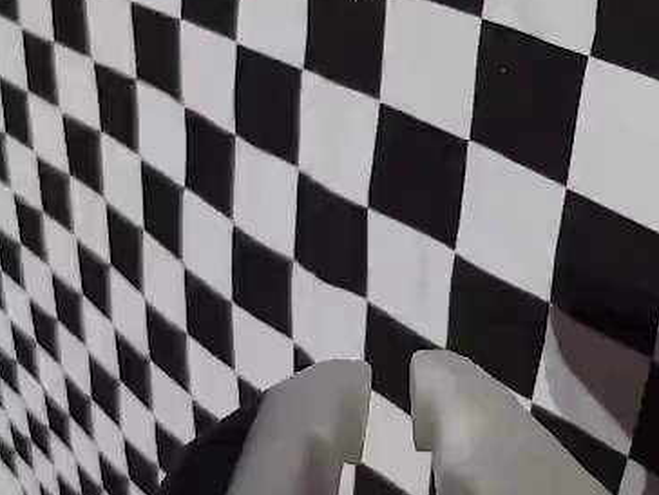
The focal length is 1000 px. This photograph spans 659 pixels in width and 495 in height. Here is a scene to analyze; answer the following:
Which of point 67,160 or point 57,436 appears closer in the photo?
point 67,160

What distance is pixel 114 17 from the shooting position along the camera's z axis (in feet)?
0.738

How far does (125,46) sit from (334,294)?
81 mm

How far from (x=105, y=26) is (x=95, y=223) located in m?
0.061

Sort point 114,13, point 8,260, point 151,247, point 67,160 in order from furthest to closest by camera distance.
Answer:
1. point 8,260
2. point 67,160
3. point 151,247
4. point 114,13

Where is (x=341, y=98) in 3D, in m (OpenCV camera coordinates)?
(0.002, -0.026, 0.174)

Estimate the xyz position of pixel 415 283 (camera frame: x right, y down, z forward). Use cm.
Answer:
(1.5, 0.6, 17.4)

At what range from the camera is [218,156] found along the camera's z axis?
0.210 meters

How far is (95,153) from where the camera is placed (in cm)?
25.5

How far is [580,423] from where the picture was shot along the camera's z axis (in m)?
0.154

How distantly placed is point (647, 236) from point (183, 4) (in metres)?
0.113

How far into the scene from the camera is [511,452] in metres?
0.095

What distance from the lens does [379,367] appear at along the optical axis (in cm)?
19.0

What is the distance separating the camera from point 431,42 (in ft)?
0.504

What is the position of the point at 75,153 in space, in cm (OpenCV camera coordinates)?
(-7.0, -2.6, 26.5)

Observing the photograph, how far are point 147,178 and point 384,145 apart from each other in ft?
0.285

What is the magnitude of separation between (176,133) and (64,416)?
0.518ft

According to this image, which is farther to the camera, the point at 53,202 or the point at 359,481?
the point at 53,202

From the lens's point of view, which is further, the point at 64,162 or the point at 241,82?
the point at 64,162

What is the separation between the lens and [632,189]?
0.438 feet

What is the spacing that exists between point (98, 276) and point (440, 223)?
0.141 m

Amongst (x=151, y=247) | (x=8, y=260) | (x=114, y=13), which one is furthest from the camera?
(x=8, y=260)

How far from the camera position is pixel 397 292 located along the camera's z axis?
17.8 cm
